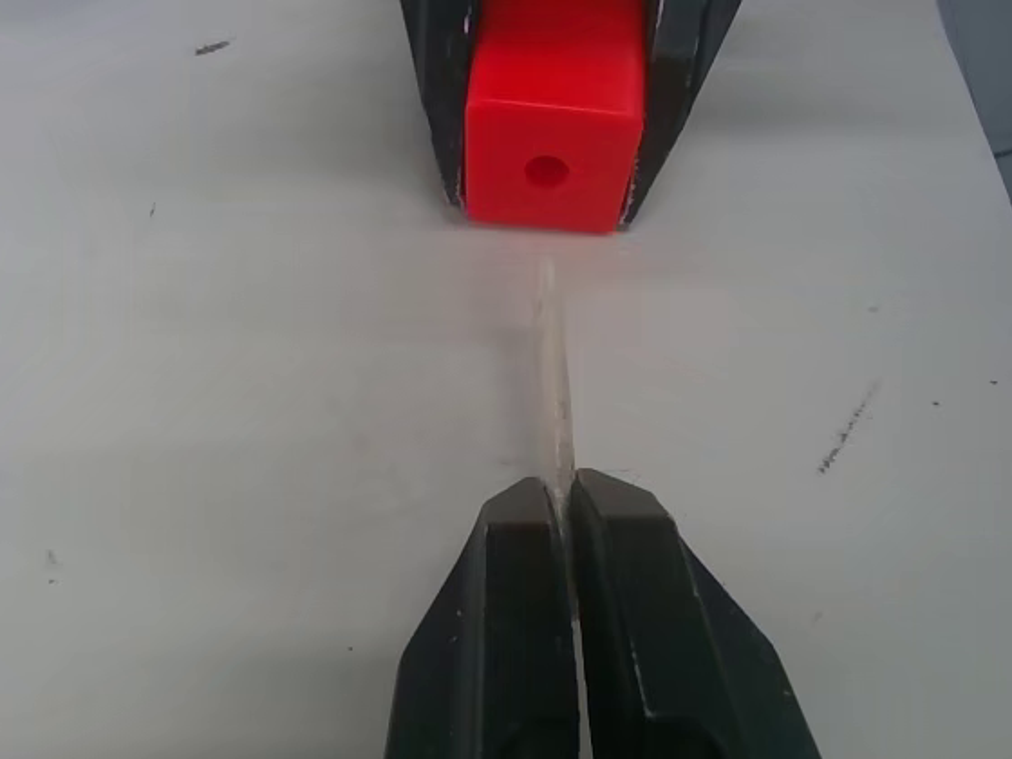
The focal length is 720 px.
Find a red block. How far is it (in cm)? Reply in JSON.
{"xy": [555, 112], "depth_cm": 11.1}
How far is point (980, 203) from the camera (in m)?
0.140
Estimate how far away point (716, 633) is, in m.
0.065
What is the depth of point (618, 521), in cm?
7.6
